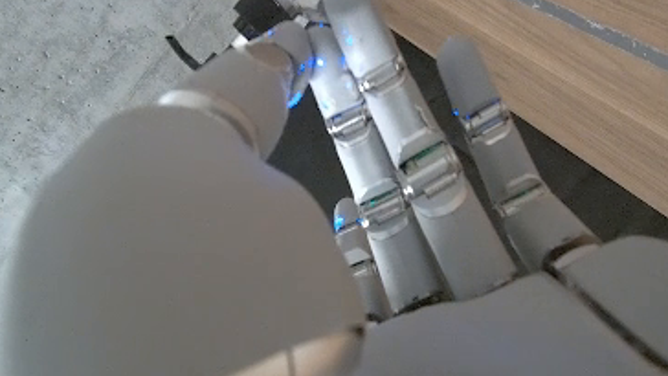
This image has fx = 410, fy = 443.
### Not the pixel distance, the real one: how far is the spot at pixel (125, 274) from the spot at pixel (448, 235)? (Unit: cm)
7.7 centimetres.

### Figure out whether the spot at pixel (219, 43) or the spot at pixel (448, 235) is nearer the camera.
The spot at pixel (448, 235).

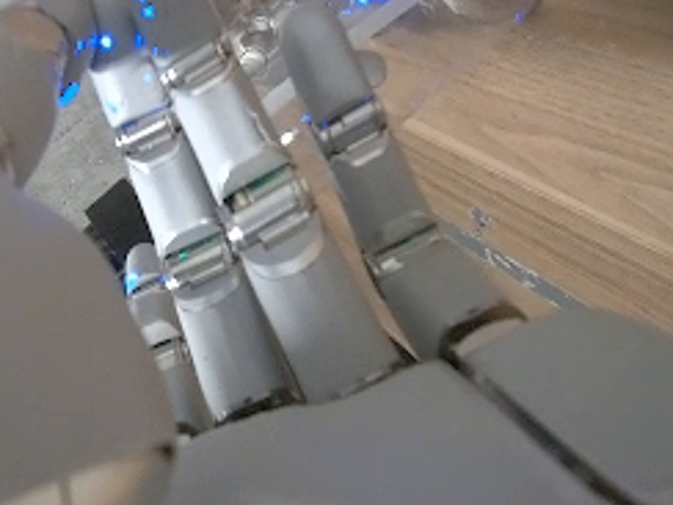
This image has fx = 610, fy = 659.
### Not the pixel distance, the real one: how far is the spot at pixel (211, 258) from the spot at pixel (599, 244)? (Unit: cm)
24.3 centimetres.

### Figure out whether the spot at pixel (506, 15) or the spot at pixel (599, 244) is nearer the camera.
The spot at pixel (506, 15).

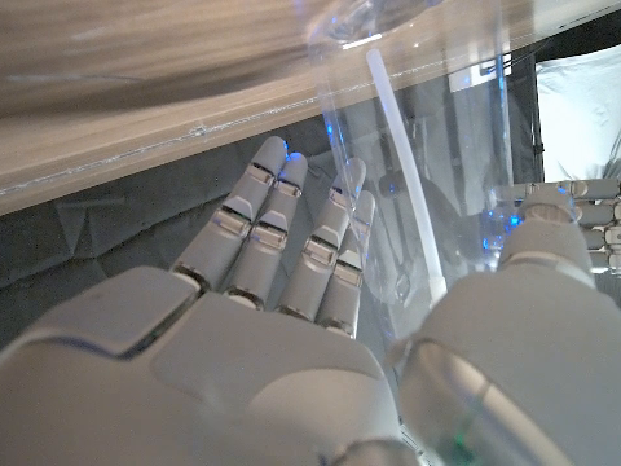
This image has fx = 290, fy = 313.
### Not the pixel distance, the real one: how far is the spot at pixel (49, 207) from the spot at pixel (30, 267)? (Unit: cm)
9.5 centimetres.

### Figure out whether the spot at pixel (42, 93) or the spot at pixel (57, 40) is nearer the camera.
The spot at pixel (57, 40).

